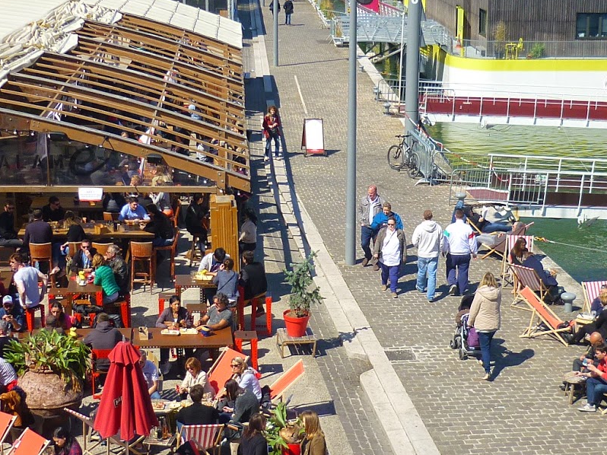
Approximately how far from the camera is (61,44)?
20.4 meters

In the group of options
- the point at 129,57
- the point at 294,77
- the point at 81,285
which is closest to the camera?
the point at 81,285

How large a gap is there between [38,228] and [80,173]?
1125mm

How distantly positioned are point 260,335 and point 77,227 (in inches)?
135

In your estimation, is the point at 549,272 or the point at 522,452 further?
the point at 549,272

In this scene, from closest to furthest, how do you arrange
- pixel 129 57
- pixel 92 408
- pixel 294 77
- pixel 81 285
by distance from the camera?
1. pixel 92 408
2. pixel 81 285
3. pixel 129 57
4. pixel 294 77

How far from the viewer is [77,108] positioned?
652 inches

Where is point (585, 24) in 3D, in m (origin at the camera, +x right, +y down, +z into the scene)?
(9.90, -7.13, 37.03)

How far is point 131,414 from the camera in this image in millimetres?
10083

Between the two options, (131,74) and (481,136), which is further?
(481,136)

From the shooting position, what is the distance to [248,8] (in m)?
54.1

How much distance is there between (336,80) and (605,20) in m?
9.89

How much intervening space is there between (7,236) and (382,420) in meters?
7.22

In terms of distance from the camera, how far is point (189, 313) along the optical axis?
538 inches

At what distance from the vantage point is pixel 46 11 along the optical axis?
82.1 ft

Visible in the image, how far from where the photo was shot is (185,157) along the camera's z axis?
54.0 ft

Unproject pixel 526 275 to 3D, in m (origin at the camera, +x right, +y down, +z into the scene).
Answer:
(3.44, 0.74, 16.26)

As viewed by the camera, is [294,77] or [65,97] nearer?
[65,97]

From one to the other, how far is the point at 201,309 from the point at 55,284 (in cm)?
242

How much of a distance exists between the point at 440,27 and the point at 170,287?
84.0ft

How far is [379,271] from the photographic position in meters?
18.0

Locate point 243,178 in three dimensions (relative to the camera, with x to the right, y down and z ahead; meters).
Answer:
(-0.90, -0.75, 16.36)

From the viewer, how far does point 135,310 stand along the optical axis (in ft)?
51.0
